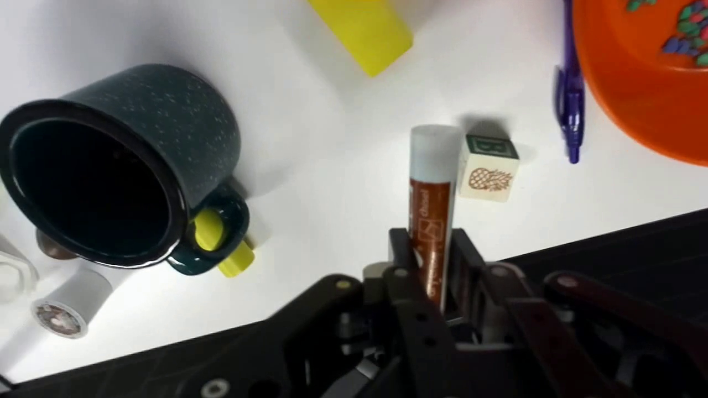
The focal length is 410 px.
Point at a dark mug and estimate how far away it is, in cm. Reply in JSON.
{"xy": [114, 153], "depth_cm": 26.0}
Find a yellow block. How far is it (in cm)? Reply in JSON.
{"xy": [365, 22], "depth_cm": 20.8}
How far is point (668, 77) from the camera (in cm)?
22.0
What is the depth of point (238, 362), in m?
0.09
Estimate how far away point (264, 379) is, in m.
0.08
